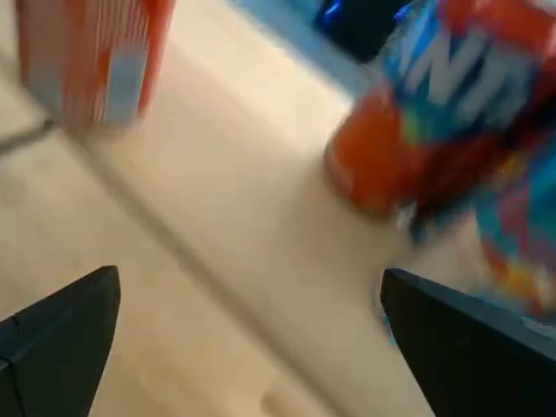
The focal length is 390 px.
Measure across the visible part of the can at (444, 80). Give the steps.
Physical span ≈ 5.8 cm
Opposite edges: (401, 42), (501, 131)
Apparent span = √((501 - 401)² + (131 - 42)²) = 134 px
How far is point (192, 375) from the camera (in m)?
0.29
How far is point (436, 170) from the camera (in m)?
0.19
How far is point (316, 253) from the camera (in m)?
0.20
